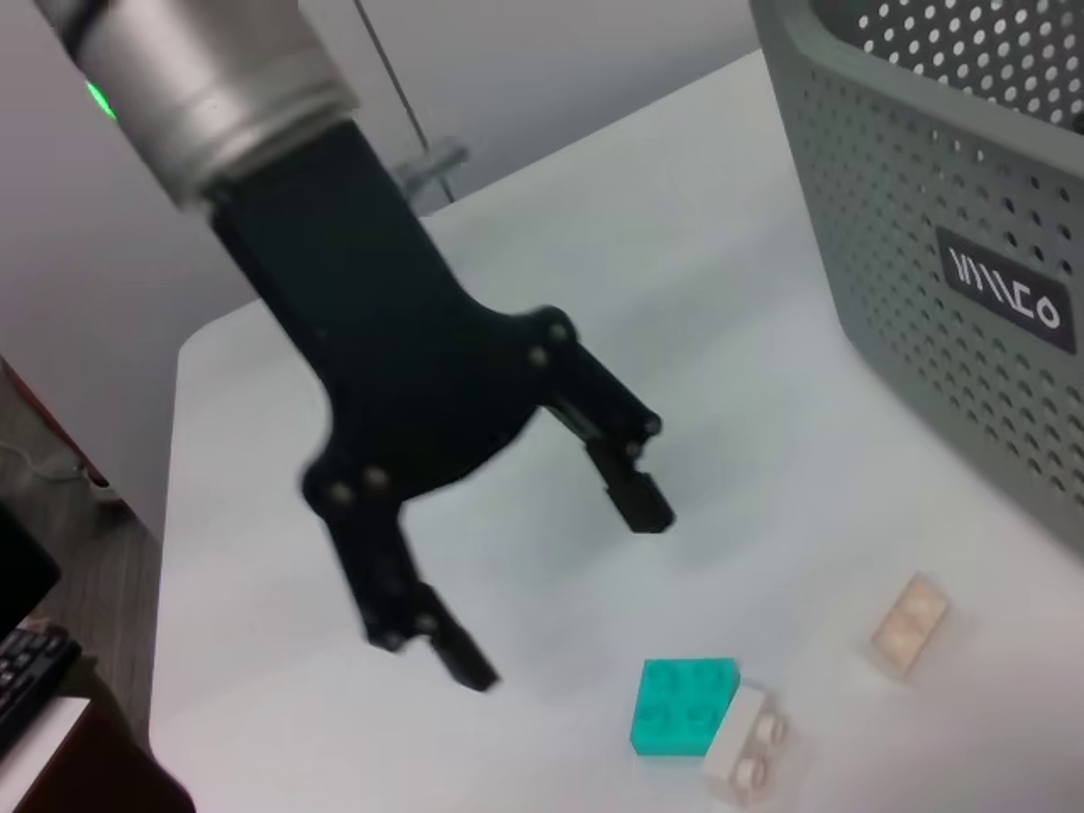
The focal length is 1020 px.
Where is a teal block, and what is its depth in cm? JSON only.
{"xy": [686, 693], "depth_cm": 33.7}
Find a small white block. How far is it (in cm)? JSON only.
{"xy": [735, 769], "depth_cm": 31.1}
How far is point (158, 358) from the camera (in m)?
0.843
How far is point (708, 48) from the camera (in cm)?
77.7
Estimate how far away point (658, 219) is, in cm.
60.6
